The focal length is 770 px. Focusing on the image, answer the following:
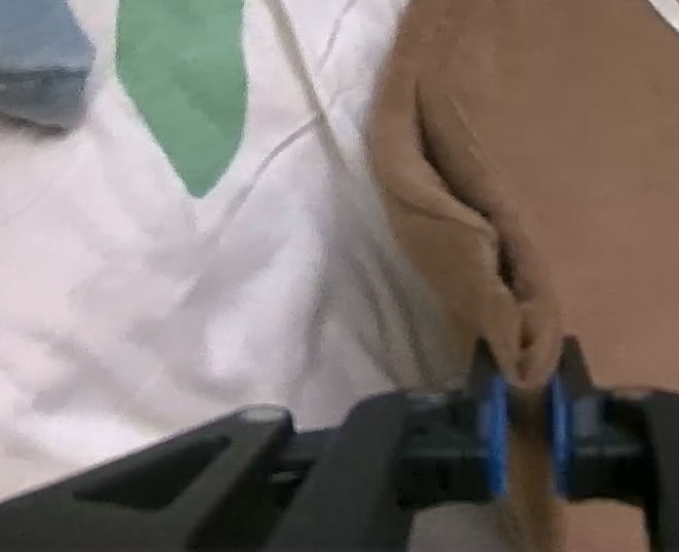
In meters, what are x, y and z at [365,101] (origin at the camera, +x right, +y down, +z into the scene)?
(0.009, -0.065, 0.282)

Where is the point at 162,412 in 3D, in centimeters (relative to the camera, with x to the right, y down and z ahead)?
(-5.3, 4.1, 22.0)

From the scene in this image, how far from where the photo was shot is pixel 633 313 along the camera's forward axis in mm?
323

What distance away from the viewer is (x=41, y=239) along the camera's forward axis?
20.7cm

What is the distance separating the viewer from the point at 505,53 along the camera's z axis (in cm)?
30.4

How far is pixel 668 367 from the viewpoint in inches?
12.83

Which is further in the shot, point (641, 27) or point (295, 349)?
point (641, 27)

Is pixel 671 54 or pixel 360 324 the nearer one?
pixel 360 324

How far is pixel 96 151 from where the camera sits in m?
0.219

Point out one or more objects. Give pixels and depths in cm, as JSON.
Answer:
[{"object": "white sheet", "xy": [15, 278], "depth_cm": 20.2}, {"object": "brown garment", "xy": [631, 175], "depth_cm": 34.4}]

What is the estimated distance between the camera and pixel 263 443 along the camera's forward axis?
0.098 meters

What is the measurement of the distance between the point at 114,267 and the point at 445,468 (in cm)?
14.0

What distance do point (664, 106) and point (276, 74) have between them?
22.5 cm

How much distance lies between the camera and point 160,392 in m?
0.220

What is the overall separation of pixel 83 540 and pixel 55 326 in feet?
0.464

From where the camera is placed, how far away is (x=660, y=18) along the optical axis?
1.240 ft

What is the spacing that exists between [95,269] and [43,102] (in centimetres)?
4.9
